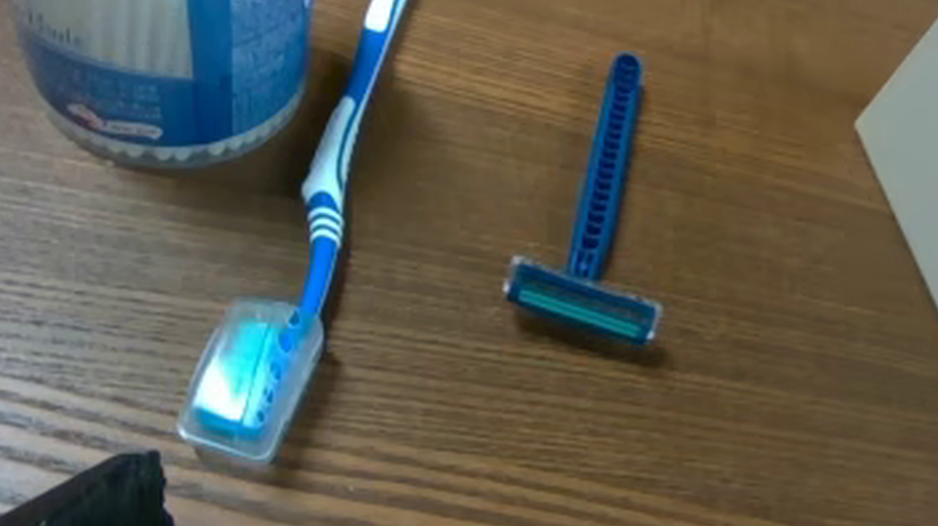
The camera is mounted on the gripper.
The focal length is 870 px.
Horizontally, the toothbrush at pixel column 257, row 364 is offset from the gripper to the left.
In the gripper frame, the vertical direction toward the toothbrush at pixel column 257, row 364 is down.
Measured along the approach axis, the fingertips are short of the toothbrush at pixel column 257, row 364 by 91 mm.
